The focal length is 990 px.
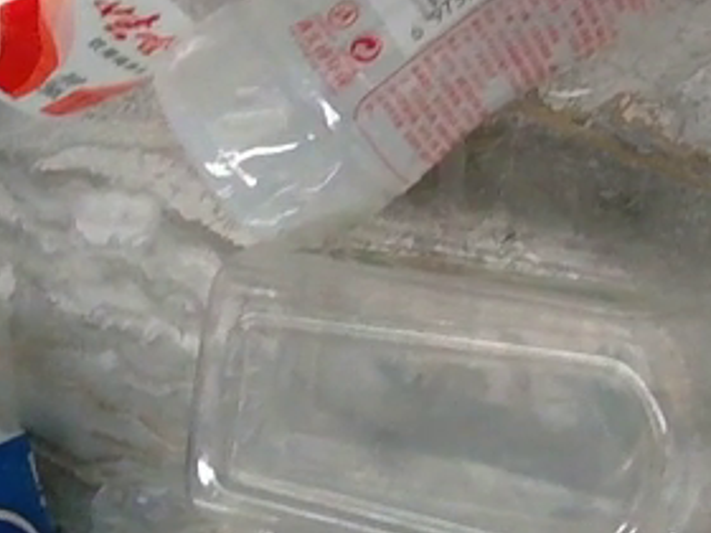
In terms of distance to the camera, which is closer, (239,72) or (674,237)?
(239,72)

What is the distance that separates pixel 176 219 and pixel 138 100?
0.109 feet

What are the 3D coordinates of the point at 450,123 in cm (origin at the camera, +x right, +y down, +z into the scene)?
(1.8, -2.7, 18.6)

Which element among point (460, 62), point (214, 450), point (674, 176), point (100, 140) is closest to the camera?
point (460, 62)

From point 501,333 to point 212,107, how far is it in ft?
0.237

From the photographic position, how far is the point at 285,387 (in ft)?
0.674

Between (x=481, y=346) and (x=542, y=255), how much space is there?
54 mm

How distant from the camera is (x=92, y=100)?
9.29 inches

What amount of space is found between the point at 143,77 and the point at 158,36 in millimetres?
18

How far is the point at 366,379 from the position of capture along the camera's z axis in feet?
0.657

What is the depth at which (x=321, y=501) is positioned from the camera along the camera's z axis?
0.667ft

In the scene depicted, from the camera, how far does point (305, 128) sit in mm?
191

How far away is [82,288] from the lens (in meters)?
0.277

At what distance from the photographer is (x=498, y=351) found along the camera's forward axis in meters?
0.194

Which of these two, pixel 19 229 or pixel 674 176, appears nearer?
pixel 674 176

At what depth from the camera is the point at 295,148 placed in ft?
0.632

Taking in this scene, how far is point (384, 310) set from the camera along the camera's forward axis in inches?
7.94

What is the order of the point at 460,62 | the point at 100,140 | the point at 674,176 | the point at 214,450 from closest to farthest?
the point at 460,62, the point at 214,450, the point at 674,176, the point at 100,140

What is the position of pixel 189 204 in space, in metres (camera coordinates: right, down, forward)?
(-0.043, -0.017, 0.266)

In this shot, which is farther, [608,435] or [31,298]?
[31,298]

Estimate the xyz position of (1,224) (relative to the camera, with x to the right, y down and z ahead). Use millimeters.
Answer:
(-96, -12, 282)

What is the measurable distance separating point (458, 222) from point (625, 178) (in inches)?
1.67

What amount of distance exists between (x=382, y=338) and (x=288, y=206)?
32mm
